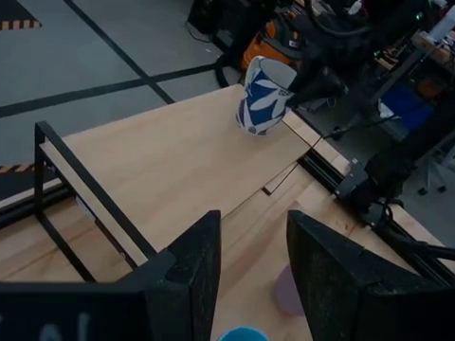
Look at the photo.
Compute the distance between the fingertips and the blue mug at [269, 75].
A) 0.437m
B) 1.775m
C) 3.580m
D) 0.880m
=> A) 0.437m
